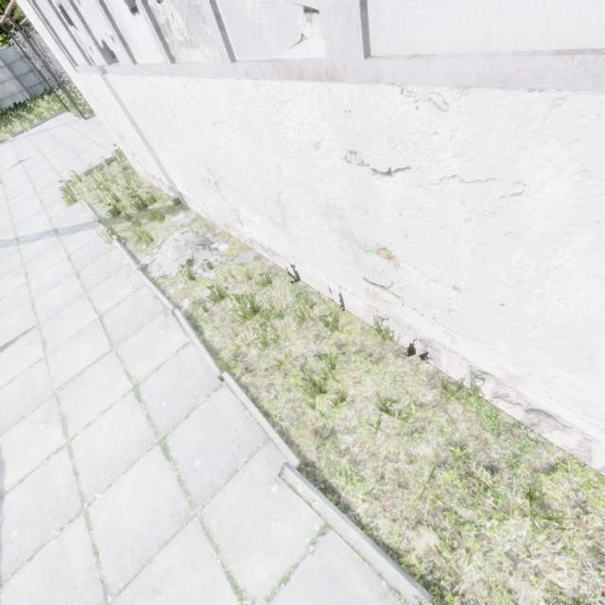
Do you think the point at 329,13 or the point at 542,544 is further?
the point at 542,544

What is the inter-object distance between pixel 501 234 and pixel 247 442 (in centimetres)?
310

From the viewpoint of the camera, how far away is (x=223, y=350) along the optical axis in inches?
168

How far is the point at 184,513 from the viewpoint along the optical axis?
3088mm

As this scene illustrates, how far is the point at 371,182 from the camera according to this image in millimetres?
2223

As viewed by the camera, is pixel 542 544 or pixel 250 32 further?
pixel 250 32

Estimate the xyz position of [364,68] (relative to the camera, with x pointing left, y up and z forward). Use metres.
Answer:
(-0.35, 1.33, 1.72)

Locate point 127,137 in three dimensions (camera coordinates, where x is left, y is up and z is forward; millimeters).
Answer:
(4157, 3911, 7172)

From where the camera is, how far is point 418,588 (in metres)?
2.25

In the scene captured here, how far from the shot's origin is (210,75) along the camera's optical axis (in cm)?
292

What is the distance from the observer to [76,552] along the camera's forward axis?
312cm

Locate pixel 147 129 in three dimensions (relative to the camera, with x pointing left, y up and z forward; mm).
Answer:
(2798, 3140, 5477)

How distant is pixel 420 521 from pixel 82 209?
10775 mm

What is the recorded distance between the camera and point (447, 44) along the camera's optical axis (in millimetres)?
5719

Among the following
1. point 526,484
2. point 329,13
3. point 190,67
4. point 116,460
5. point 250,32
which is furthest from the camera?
point 250,32

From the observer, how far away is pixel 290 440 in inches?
129

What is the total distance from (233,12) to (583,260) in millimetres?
11597

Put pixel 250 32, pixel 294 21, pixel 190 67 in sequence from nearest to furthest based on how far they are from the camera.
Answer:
pixel 190 67 < pixel 294 21 < pixel 250 32

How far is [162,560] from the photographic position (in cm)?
289

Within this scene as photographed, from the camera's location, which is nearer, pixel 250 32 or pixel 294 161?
pixel 294 161

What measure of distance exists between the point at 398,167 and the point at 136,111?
5418 mm

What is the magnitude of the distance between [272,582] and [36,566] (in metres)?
2.59

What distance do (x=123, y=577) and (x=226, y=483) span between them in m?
1.20
